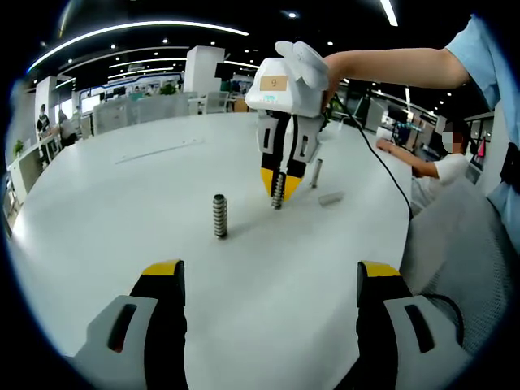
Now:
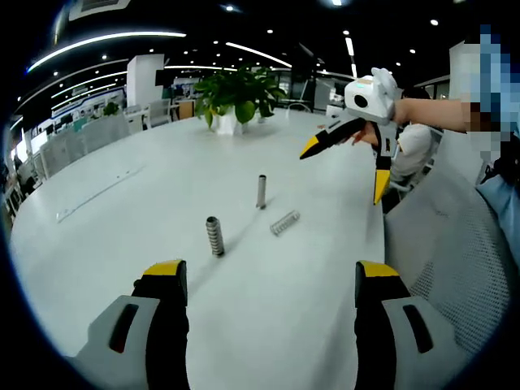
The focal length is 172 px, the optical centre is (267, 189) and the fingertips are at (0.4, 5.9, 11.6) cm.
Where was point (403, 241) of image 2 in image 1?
[421, 240]
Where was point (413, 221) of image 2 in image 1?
[431, 223]
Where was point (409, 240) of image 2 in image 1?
[426, 238]
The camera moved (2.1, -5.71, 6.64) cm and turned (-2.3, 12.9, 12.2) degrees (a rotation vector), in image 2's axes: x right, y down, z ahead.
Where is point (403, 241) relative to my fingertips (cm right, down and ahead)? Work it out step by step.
In image 1: (421, 240)
Lens distortion: too large to triangulate
Depth: about 19.8 cm
Right of the camera: about 21.3 cm
Down from the camera: about 8.1 cm
Offset = (right, down, depth) - fingertips = (21.3, 8.1, 19.8) - (0.4, 5.9, 11.6) = (20.9, 2.2, 8.2) cm
Would closing now pinch that exact spot? no
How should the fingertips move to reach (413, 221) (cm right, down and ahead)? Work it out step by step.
In image 1: (431, 223)
Lens distortion: too large to triangulate
Depth: about 19.5 cm
Right of the camera: about 23.2 cm
Down from the camera: about 5.0 cm
Offset = (right, down, depth) - fingertips = (23.2, 5.0, 19.5) - (0.4, 5.9, 11.6) = (22.8, -0.9, 7.9) cm
Would closing now pinch that exact spot? no
